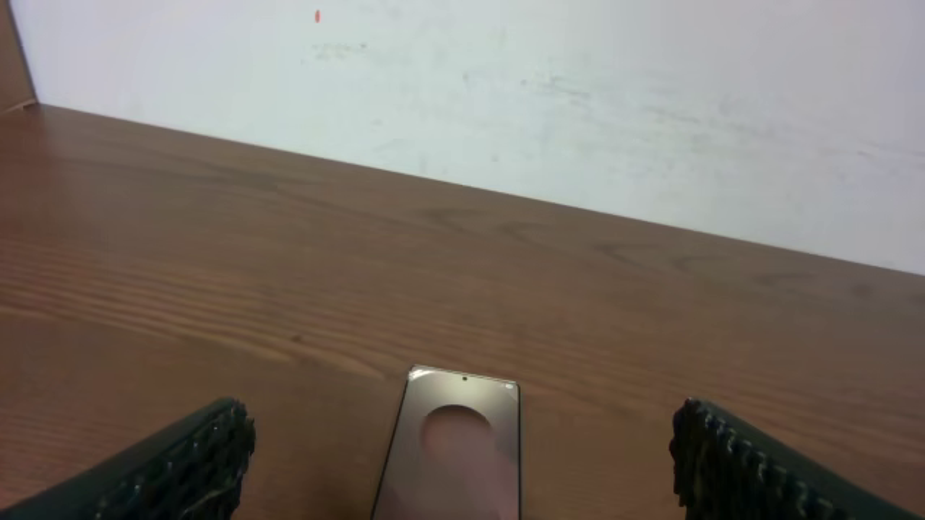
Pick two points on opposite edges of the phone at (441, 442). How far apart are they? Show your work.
Real span ≈ 7.6 cm
Edge pixels: (390, 442), (519, 442)
Span in pixels = 519 - 390 = 129 px
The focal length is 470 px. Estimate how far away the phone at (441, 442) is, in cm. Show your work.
Distance from the camera = focal length × real span / span in pixels = 470 × 7.6 / 129 = 27.7 cm
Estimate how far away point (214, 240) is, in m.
0.410
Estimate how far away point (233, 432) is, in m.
0.096
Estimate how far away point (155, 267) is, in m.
0.365
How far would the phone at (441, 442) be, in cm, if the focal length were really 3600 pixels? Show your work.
Distance from the camera = focal length × real span / span in pixels = 3600 × 7.6 / 129 = 212.1 cm
